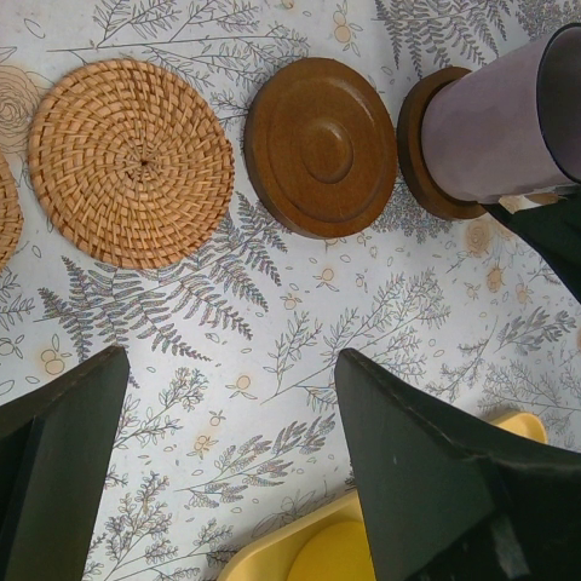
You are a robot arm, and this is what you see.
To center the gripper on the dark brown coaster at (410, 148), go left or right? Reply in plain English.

To reach the dark brown coaster at (410, 148), the hand has to go right.

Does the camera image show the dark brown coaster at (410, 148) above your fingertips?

Yes.

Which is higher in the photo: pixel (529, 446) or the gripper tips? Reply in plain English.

In the photo, the gripper tips appear higher than pixel (529, 446).

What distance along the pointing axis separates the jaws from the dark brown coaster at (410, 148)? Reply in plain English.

To be level with the dark brown coaster at (410, 148), the gripper must still advance 19.9 cm.

